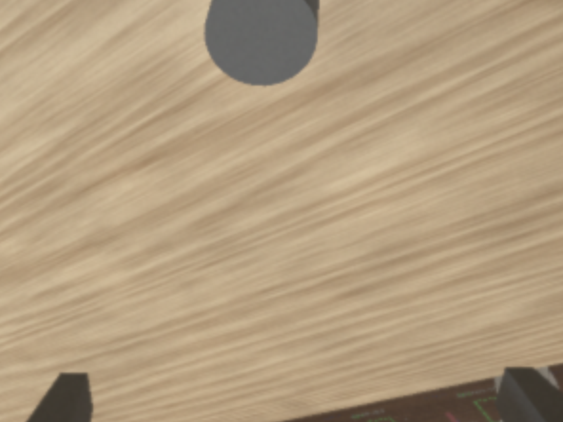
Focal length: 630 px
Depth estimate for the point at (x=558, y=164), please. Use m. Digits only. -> 0.242
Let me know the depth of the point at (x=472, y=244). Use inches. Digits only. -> 10.8
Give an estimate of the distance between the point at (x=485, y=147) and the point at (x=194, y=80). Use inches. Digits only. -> 4.2
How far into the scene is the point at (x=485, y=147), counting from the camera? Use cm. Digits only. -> 23.8
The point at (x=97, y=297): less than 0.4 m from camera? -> Yes.
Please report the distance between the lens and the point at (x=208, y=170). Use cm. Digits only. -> 25.2
